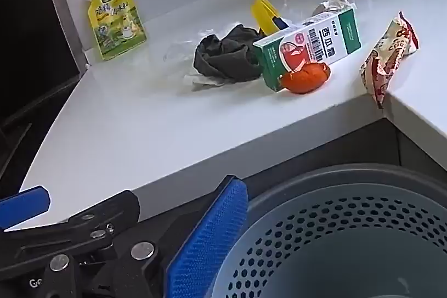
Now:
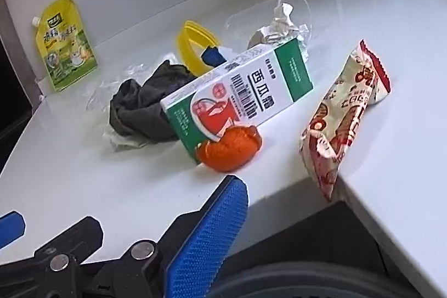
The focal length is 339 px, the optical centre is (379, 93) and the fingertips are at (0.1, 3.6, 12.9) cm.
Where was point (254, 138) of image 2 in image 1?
[325, 70]
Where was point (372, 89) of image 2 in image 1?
[407, 42]
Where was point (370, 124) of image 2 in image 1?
[405, 65]
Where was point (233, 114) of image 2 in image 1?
[307, 56]
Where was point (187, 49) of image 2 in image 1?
[261, 15]
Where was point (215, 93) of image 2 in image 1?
[297, 40]
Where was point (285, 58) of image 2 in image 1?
[344, 23]
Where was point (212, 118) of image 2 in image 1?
[293, 57]
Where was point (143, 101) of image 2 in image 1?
[226, 50]
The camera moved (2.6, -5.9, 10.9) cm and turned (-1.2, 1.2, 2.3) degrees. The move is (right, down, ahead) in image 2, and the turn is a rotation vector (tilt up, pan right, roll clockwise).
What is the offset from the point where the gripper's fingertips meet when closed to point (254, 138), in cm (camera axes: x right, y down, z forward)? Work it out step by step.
Same point in image 1: (325, 70)
Lens distortion: small
With the camera's turn undone = (325, 70) rotated by (1.2, -1.2, -2.3) degrees = (317, 65)
Parallax in y = 65 - 138 = -73 px
Pixels from centre = 65 - 93 = -28 px
Depth = (focal length × move down - pixels from centre × move ahead) / parallax = (339 × (-5.9) - (-28) × 10.9) / (-73) = (-2000.1 - (-305.2)) / (-73) = -1694.9 / (-73) = 23.2 cm
Right of the camera ≈ -9.1 cm
Down from the camera ≈ 3.2 cm
From the fingertips = (right, down, depth) - fingertips = (-9.1, 3.2, 23.2) - (0.1, 3.6, 12.9) = (-9.2, -0.4, 10.3) cm
Between the fingers? no
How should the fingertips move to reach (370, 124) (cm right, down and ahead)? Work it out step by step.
Same point in image 1: (405, 65)
Lens distortion: small
With the camera's turn undone = (405, 65) rotated by (1.2, -1.2, -2.3) degrees = (397, 57)
Parallax in y = 57 - 124 = -67 px
Pixels from centre = 57 - 93 = -36 px
Depth = (focal length × move down - pixels from centre × move ahead) / parallax = (339 × (-5.9) - (-36) × 10.9) / (-67) = (-2000.1 - (-392.4)) / (-67) = -1607.7 / (-67) = 24.0 cm
Right of the camera = (x - centre x) × depth / focal length = (370 - 379) × 24.0 / 339 = -0.6 cm
Down from the camera = (y - centre y) × depth / focal length = (124 - 93) × 24.0 / 339 = 2.2 cm
From the fingertips = (right, down, depth) - fingertips = (-0.6, 2.2, 24.0) - (0.1, 3.6, 12.9) = (-0.7, -1.4, 11.1) cm
Between the fingers? no
